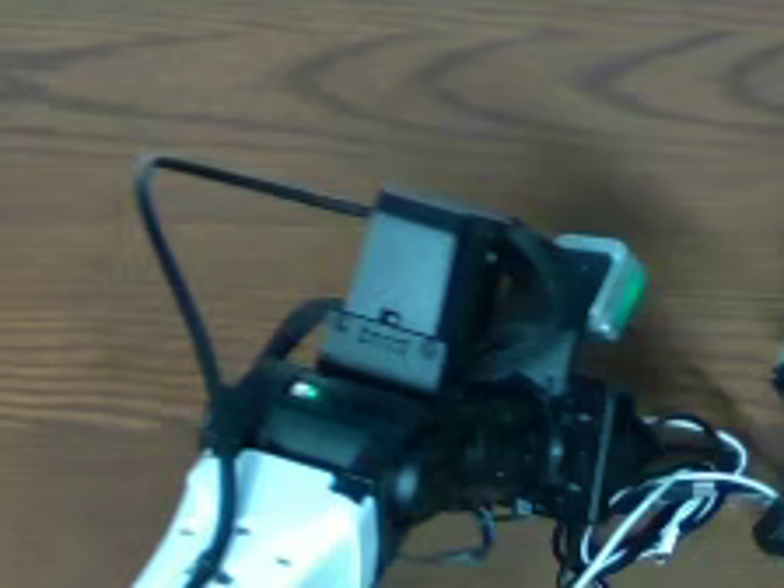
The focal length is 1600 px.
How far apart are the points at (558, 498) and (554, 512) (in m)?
0.007
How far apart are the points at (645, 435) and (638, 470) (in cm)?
1.8
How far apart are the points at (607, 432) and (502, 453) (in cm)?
5.1
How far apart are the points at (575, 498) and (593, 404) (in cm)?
4.3
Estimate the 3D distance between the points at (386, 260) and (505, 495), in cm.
13.2
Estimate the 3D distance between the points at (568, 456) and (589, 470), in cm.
1.4
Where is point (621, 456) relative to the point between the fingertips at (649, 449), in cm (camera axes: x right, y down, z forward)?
-1.4, 0.4, -1.2
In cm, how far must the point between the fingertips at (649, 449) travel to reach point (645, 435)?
2.2
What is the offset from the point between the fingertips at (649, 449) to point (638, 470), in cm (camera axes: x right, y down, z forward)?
-0.6, 1.1, -1.9
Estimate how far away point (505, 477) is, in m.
0.691
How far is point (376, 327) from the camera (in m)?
0.619
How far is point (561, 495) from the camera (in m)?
0.719
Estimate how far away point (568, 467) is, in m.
0.716
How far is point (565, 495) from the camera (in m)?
0.718
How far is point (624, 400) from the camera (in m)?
0.703
